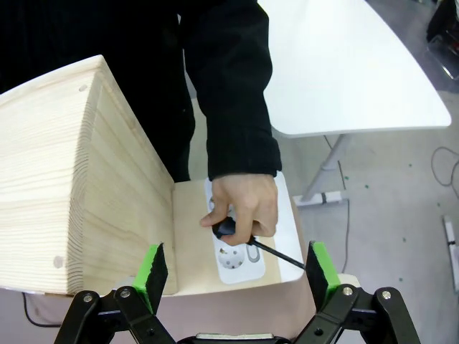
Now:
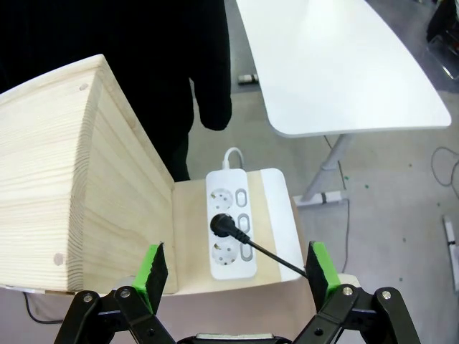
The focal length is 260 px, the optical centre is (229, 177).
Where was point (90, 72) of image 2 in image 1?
[90, 73]
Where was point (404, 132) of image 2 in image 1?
[404, 132]
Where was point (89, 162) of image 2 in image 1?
[88, 164]
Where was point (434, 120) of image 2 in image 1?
[434, 120]
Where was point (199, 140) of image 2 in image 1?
[198, 141]
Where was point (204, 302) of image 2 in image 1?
[204, 303]
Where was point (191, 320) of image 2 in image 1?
[191, 321]
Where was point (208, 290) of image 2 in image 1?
[208, 291]
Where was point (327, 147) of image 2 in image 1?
[327, 147]
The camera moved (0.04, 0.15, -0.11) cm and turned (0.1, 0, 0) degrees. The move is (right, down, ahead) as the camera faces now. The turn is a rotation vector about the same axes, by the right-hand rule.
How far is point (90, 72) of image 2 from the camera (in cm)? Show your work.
Same point in image 1: (90, 73)
Lens distortion: too large to triangulate
Depth by eye ≈ 19.4 cm
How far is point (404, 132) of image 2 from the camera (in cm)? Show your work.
Same point in image 1: (404, 132)
Lens distortion: too large to triangulate
Depth by eye ≈ 159.3 cm
